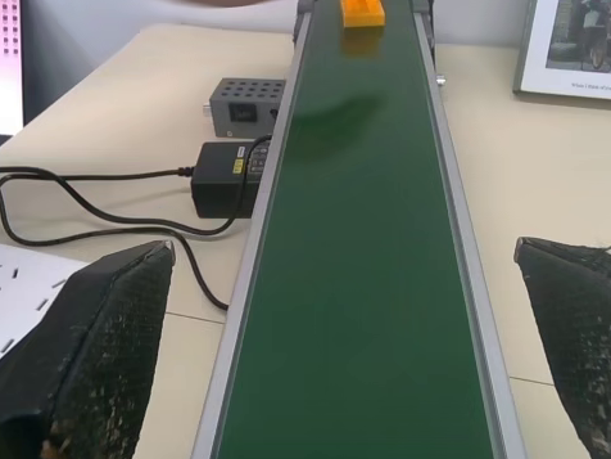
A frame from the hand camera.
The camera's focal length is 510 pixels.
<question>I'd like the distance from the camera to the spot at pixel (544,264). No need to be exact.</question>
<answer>0.09 m</answer>
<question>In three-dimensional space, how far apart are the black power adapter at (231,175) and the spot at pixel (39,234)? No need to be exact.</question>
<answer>0.14 m</answer>
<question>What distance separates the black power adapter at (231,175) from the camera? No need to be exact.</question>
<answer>0.34 m</answer>
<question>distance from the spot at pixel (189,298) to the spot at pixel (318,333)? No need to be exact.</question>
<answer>0.13 m</answer>
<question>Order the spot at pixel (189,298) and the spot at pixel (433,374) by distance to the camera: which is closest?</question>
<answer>the spot at pixel (433,374)</answer>
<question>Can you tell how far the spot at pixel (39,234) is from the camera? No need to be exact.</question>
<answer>0.35 m</answer>
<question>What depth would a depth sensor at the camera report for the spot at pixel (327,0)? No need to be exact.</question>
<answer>0.47 m</answer>
